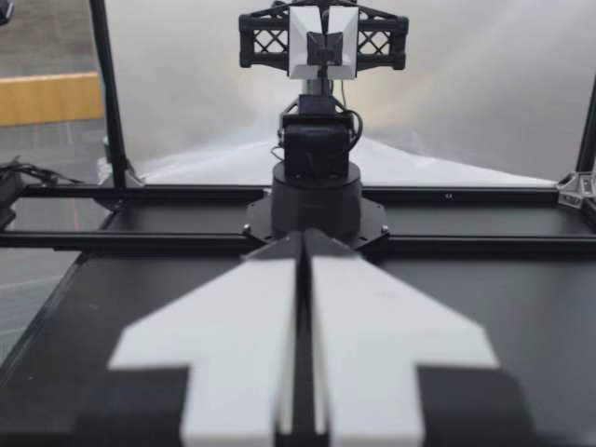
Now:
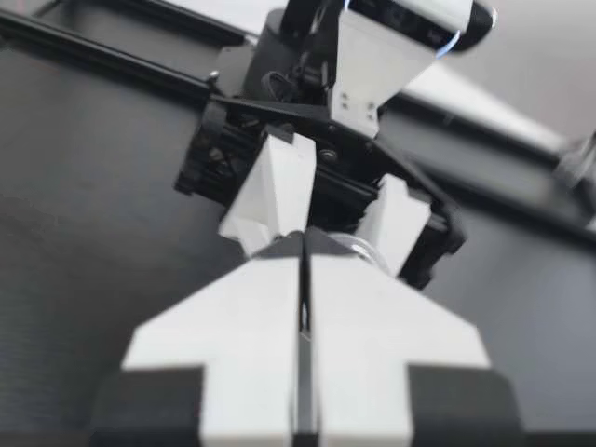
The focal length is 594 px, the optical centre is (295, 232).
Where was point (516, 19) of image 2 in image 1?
[470, 99]
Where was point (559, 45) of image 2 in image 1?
[513, 105]
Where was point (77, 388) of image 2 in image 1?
out of view
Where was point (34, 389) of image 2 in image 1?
out of view
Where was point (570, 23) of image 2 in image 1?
[514, 86]
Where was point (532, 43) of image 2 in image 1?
[491, 111]
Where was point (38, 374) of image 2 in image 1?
out of view
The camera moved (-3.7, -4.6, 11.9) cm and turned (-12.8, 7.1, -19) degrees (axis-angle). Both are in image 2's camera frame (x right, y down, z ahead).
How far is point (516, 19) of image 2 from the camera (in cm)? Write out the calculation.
In image 1: (470, 99)
Lens distortion: small
Without the rotation = (470, 99) rotated by (12.8, -7.1, 19) degrees = (459, 16)
Disparity in x = 459 - 516 = -57 px
Pixels from centre = 459 - 295 = 164 px
Depth = (focal length × move right - pixels from centre × move ahead) / disparity = (594 × (-3.7) - 164 × 11.9) / (-57) = (-2197.8 - 1951.6) / (-57) = -4149.4 / (-57) = 72.8 cm
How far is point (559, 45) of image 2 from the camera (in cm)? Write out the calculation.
In image 1: (513, 105)
Lens distortion: small
Without the rotation = (513, 105) rotated by (12.8, -7.1, 19) degrees = (496, 38)
Disparity in x = 496 - 559 = -63 px
Pixels from centre = 496 - 295 = 201 px
Depth = (focal length × move right - pixels from centre × move ahead) / disparity = (594 × (-3.7) - 201 × 11.9) / (-63) = (-2197.8 - 2391.9) / (-63) = -4589.7 / (-63) = 72.9 cm
